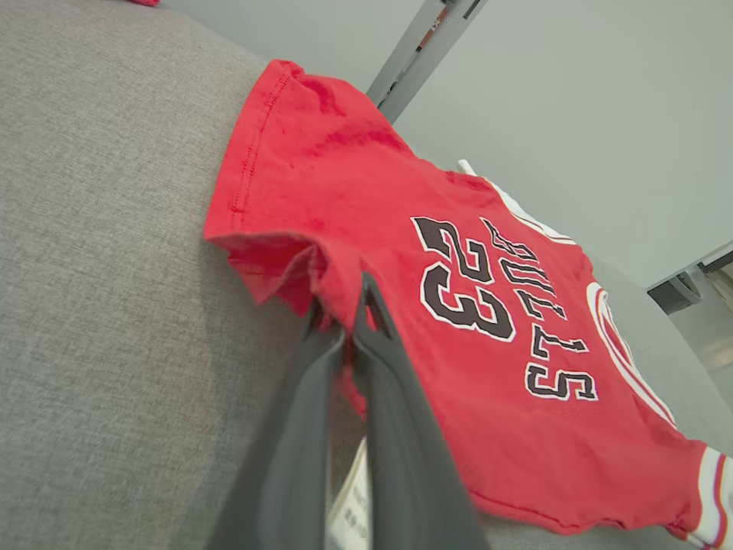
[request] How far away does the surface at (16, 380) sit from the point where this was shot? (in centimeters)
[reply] Its depth is about 11 centimeters.
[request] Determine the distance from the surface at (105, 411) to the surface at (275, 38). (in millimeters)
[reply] About 612 millimeters apart.
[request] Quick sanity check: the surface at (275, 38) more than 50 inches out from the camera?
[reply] Nope.
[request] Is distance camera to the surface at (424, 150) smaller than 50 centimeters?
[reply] Nope.
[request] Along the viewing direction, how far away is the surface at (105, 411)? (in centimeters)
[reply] Around 12 centimeters.
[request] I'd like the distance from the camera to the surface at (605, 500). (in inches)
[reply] It's about 8 inches away.
